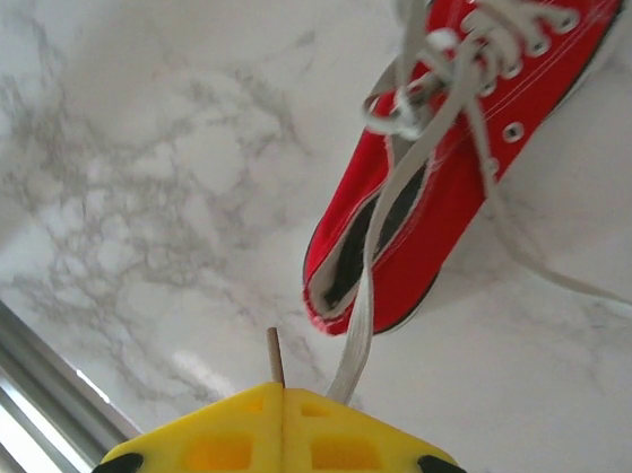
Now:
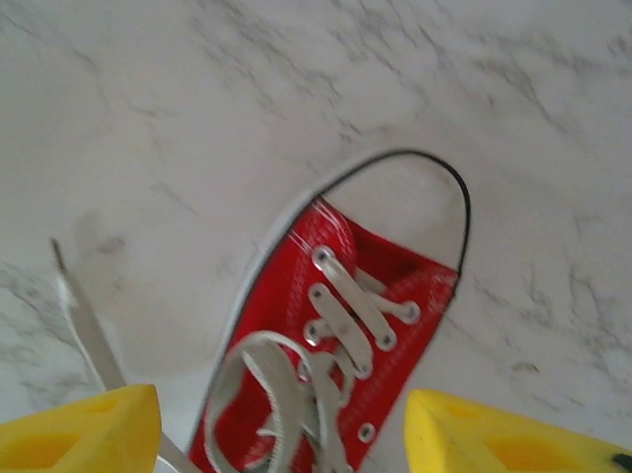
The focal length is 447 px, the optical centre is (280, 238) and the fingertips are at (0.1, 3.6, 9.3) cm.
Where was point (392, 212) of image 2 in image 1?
out of view
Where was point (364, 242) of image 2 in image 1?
out of view
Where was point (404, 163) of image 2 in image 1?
out of view
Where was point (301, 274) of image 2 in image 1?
[455, 12]
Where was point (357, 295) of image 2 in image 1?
[508, 5]
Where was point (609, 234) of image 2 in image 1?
out of view
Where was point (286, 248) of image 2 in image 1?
out of view
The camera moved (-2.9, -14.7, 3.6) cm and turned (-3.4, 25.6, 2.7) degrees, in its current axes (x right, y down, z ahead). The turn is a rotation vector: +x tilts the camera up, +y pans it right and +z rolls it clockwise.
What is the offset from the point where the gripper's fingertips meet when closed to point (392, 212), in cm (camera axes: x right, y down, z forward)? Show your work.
Same point in image 1: out of view, so can't triangulate
Depth by eye ≈ 19.3 cm
Right of the camera = (x - centre x) · depth / focal length = (392 - 280) · 19.3 / 447 = 4.8 cm
Down from the camera = (y - centre y) · depth / focal length = (212 - 238) · 19.3 / 447 = -1.1 cm
Offset = (right, down, depth) - fingertips = (4.8, -1.1, 19.3) - (0.1, 3.6, 9.3) = (4.7, -4.7, 10.0) cm
Is that point where the fingertips would close? no
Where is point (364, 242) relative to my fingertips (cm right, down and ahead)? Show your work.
Same point in image 1: out of view, so can't triangulate
Depth by eye ≈ 19.2 cm
Right of the camera = (x - centre x) · depth / focal length = (364 - 280) · 19.2 / 447 = 3.6 cm
Down from the camera = (y - centre y) · depth / focal length = (242 - 238) · 19.2 / 447 = 0.2 cm
Offset = (right, down, depth) - fingertips = (3.6, 0.2, 19.2) - (0.1, 3.6, 9.3) = (3.5, -3.4, 9.9) cm
Is that point where the fingertips would close? no
